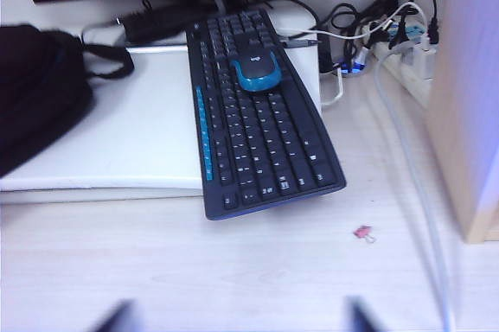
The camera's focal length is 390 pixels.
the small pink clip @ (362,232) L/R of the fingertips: right
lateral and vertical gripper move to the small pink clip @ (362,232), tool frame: right: 0.09 m, down: 0.22 m
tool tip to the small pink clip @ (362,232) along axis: 0.26 m
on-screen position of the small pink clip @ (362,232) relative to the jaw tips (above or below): above
